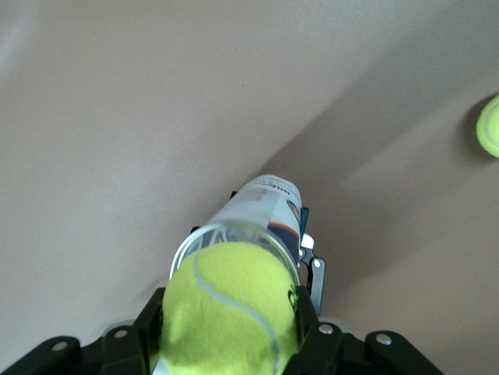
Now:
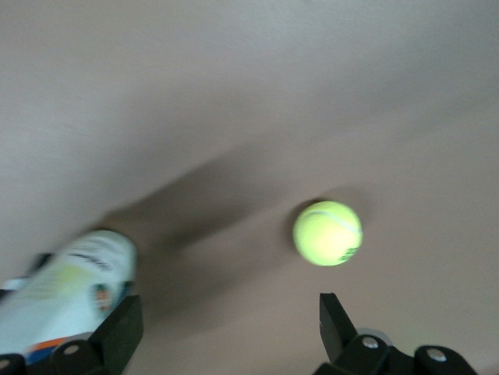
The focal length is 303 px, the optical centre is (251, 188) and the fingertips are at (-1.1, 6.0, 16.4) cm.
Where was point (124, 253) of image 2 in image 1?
[292, 186]
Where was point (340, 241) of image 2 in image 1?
out of view
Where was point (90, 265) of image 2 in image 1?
[274, 187]
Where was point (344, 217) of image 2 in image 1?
out of view
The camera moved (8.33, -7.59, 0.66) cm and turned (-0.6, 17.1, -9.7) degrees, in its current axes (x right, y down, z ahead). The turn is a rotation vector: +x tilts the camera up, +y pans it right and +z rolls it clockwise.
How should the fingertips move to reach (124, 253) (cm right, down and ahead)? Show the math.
Match in image 1: (292, 186)
Lens distortion: small
With the camera's turn undone = (292, 186) rotated by (0.6, -17.1, 9.7) degrees = (201, 182)
Parallax in x = 201 - 124 = 77 px
Pixels from centre = 201 - 251 = -50 px
Depth = (focal length × move right - pixels from centre × move ahead) / parallax = (303 × 8.33 - (-50) × 0.66) / 77 = (2523.99 - (-33)) / 77 = 2556.99 / 77 = 33.2 cm
Right of the camera = (x - centre x) × depth / focal length = (124 - 251) × 33.2 / 303 = -13.9 cm
Down from the camera = (y - centre y) × depth / focal length = (253 - 188) × 33.2 / 303 = 7.1 cm
From the fingertips = (right, down, depth) - fingertips = (-13.9, 7.1, 33.2) - (-1.1, 6.0, 16.4) = (-12.8, 1.1, 16.8) cm
If I closed now, would that point be between the fingertips? no
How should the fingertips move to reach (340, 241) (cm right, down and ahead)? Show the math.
Match in image 1: out of view, so can't triangulate
Depth ≈ 29.8 cm
Right of the camera = (x - centre x) × depth / focal length = (340 - 251) × 29.8 / 303 = 8.8 cm
Down from the camera = (y - centre y) × depth / focal length = (241 - 188) × 29.8 / 303 = 5.2 cm
From the fingertips = (right, down, depth) - fingertips = (8.8, 5.2, 29.8) - (-1.1, 6.0, 16.4) = (9.9, -0.8, 13.4) cm
If I closed now, would that point be between the fingertips? no
